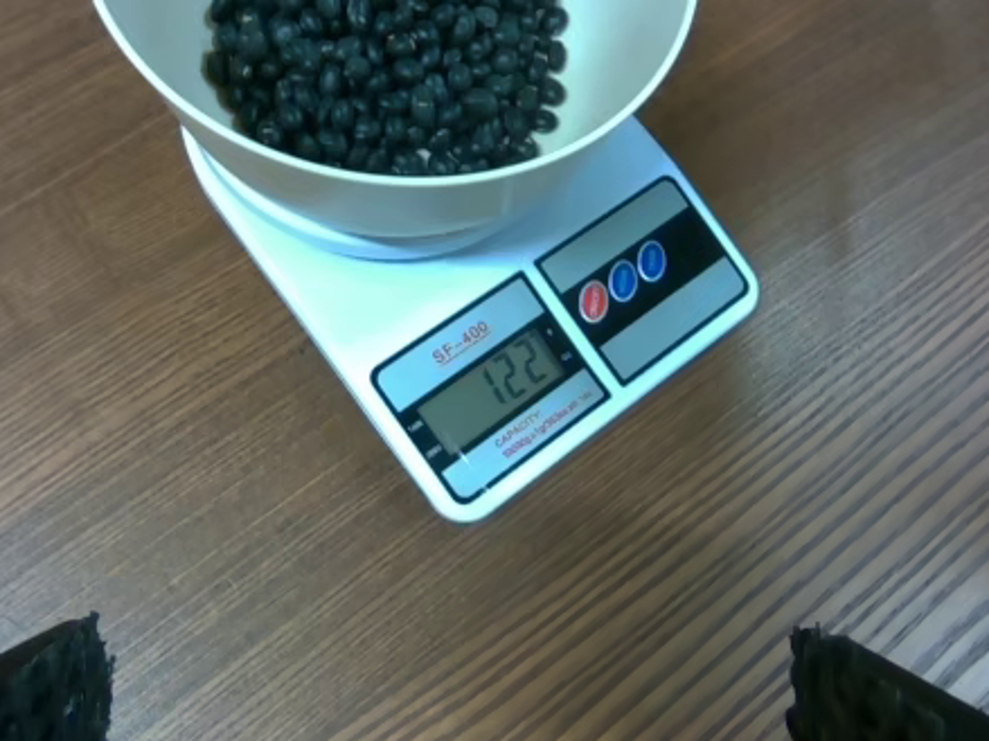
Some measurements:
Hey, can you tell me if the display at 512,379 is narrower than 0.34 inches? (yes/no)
No

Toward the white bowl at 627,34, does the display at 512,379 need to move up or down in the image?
Up

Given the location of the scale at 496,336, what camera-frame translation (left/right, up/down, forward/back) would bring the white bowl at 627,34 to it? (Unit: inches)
Left: 1.6 inches; down: 3.6 inches; forward: 1.1 inches

